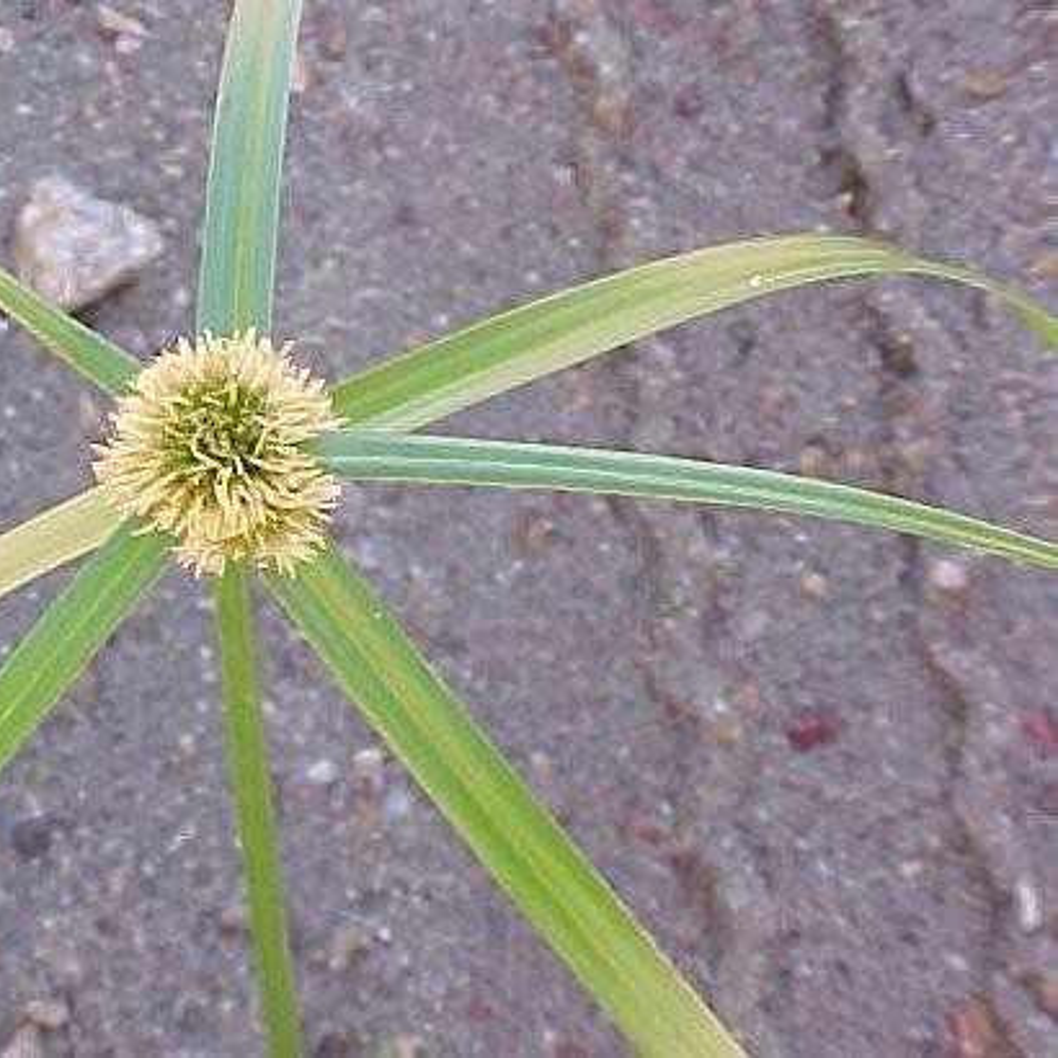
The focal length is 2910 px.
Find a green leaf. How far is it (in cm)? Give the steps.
Location: (625, 323)
Opposite edges: (336, 390), (1028, 298)
Apparent size = √((1028 − 336)² + (390 − 298)²) = 698 px
Real size ≈ 4.4 cm
Distance from the camera = focal length × real size ÷ apparent size = 2910 × 4.4 ÷ 698 = 18.3 cm
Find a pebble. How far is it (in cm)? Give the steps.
Location: (78, 243)
Opposite edges: (14, 233), (158, 256)
Apparent size = √((158 − 14)² + (256 − 233)²) = 146 px
Real size ≈ 1.3 cm
Distance from the camera = focal length × real size ÷ apparent size = 2910 × 1.3 ÷ 146 = 25.9 cm
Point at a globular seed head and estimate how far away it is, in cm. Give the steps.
Location: (223, 452)
Opposite edges: (156, 359), (303, 561)
Apparent size = √((303 − 156)² + (561 − 359)²) = 250 px
Real size ≈ 1.5 cm
Distance from the camera = focal length × real size ÷ apparent size = 2910 × 1.5 ÷ 250 = 17.5 cm
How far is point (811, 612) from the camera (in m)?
0.24
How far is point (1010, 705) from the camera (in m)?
0.23
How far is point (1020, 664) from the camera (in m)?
0.24
